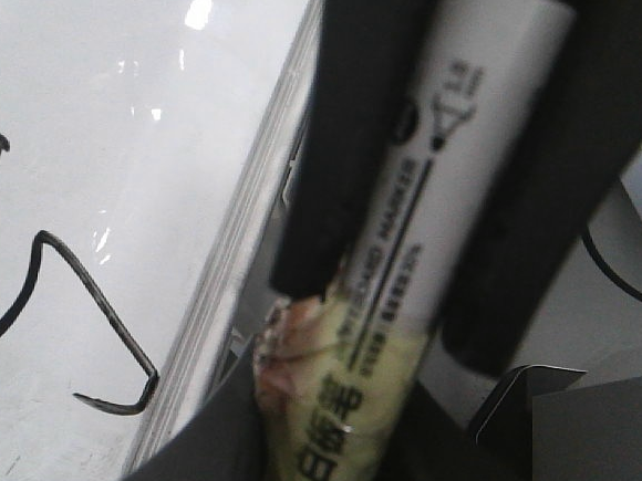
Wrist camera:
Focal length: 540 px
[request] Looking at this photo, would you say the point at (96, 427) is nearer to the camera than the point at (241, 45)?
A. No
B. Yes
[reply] B
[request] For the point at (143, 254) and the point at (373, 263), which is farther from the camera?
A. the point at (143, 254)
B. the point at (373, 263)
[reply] A
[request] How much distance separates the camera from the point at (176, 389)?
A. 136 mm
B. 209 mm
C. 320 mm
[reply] B
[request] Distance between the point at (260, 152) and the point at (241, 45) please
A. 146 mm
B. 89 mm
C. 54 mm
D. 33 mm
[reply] C
